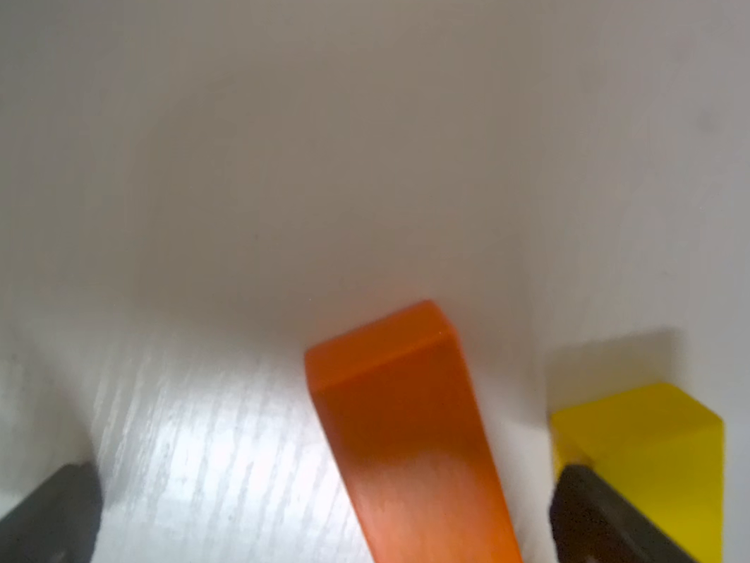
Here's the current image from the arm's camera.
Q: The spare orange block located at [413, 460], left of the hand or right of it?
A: right
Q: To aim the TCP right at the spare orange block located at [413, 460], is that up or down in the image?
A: up
